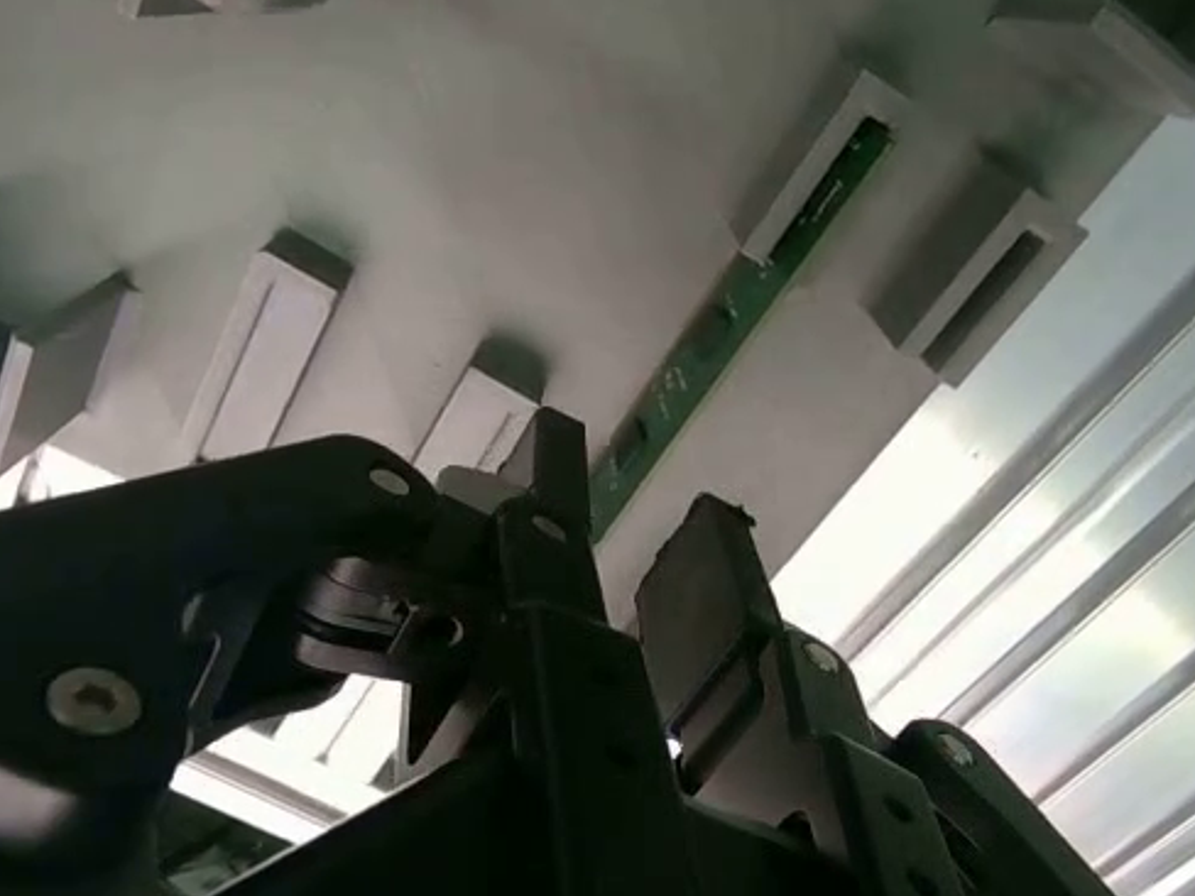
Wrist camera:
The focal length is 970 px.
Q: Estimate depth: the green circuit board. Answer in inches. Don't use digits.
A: eight inches
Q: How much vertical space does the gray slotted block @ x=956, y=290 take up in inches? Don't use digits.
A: one inch
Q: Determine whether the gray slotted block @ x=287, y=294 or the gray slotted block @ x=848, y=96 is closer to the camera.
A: the gray slotted block @ x=848, y=96
